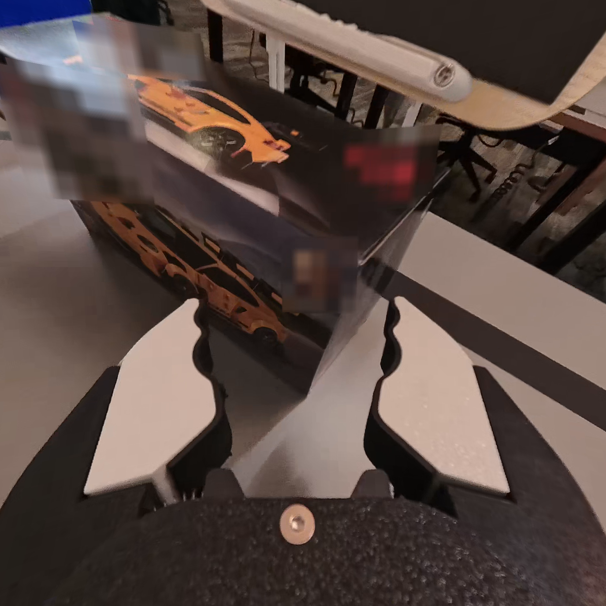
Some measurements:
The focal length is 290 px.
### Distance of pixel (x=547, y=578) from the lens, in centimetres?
4.5 centimetres

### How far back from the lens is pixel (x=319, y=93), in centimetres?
256.4 centimetres

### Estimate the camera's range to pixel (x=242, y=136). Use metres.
0.143 metres

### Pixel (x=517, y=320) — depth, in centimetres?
31.2 centimetres

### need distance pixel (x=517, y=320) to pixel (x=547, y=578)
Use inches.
12.8 inches

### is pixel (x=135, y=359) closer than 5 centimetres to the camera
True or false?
false

